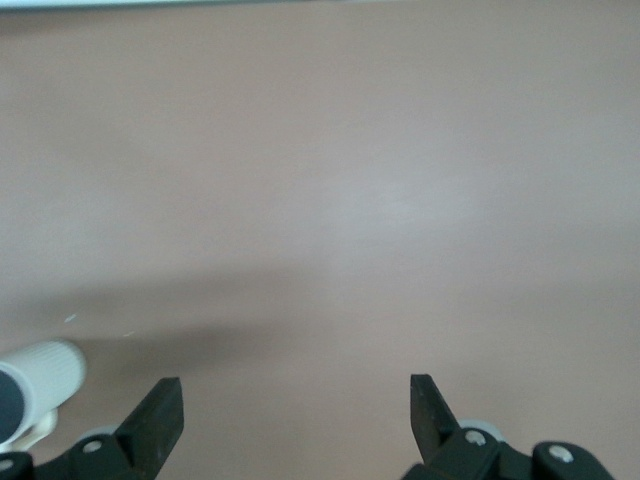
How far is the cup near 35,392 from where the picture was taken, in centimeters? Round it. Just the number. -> 39
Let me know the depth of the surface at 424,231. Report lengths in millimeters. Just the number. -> 486
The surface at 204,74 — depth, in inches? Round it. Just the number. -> 19
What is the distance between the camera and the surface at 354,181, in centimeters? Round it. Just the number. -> 48
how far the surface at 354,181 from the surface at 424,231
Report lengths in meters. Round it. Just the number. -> 0.11
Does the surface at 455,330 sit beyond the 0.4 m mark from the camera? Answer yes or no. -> Yes
